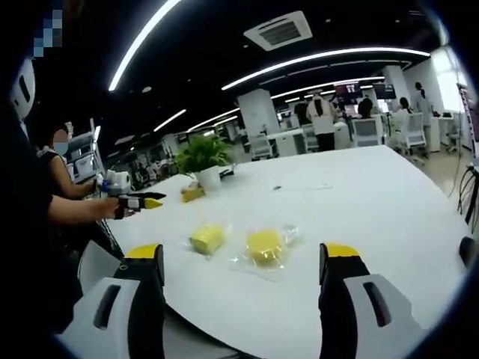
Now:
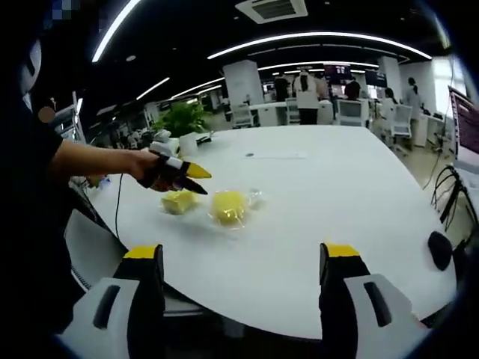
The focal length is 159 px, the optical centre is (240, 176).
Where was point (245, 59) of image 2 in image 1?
[258, 88]
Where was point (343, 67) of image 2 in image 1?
[352, 85]
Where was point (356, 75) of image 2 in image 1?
[367, 92]
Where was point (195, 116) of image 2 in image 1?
[217, 149]
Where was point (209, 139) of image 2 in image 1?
[232, 172]
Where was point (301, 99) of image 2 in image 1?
[317, 125]
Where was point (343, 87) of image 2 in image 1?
[355, 106]
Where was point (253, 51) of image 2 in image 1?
[264, 80]
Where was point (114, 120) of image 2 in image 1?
[132, 150]
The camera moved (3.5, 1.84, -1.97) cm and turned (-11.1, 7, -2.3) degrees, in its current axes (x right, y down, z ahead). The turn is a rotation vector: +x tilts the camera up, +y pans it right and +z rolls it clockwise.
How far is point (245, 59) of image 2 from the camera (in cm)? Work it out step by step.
Match in image 1: (258, 88)
Lens distortion: too large to triangulate
Estimated depth ≈ 446.8 cm
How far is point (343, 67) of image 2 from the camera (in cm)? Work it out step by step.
Match in image 1: (352, 85)
Lens distortion: too large to triangulate
Estimated depth ≈ 206.8 cm
